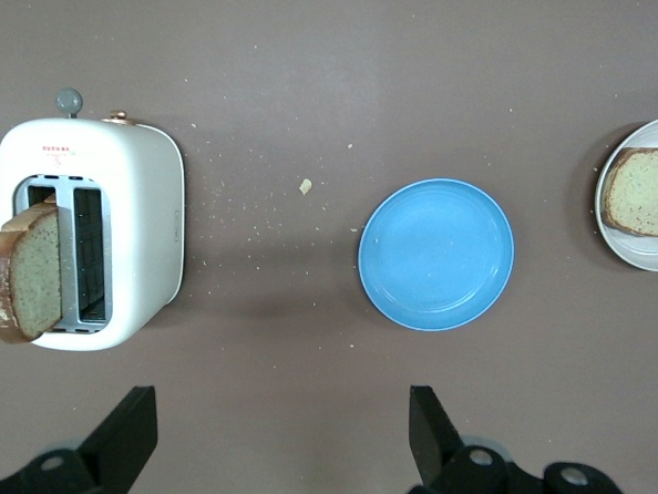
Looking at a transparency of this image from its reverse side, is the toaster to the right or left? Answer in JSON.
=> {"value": "right"}
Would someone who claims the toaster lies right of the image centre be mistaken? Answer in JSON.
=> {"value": "yes"}
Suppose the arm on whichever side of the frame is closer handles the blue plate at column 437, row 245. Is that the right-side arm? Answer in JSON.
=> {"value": "yes"}
